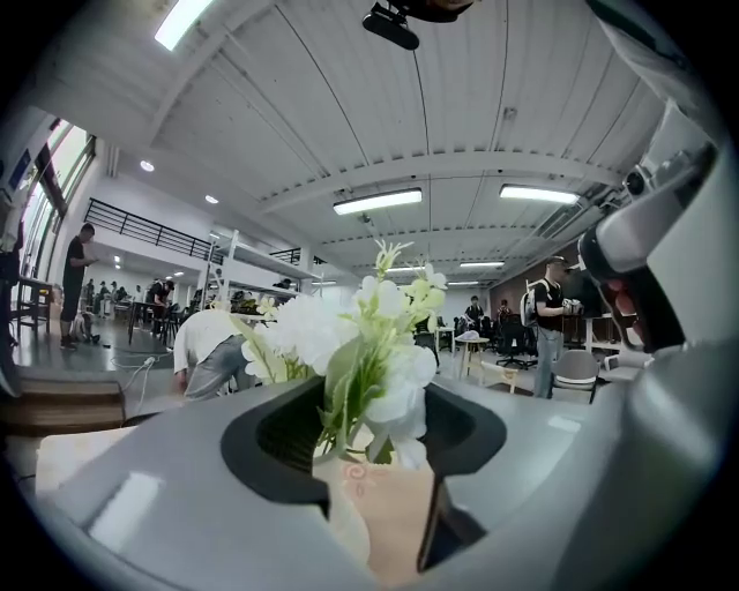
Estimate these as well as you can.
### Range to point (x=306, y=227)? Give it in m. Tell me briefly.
Point (x=306, y=227) has a depth from the camera of 3.512 m.

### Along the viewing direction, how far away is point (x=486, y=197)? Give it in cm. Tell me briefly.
Looking through the camera, point (x=486, y=197) is about 223.6 cm away.

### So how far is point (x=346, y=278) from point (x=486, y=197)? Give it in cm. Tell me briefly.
The vector from point (x=346, y=278) to point (x=486, y=197) has a length of 376.8 cm.

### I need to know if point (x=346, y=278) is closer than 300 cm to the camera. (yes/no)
no

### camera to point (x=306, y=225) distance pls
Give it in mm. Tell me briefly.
Looking through the camera, point (x=306, y=225) is about 3431 mm away.

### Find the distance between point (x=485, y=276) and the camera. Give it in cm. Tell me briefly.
Seen from the camera, point (x=485, y=276) lies at a depth of 452.3 cm.

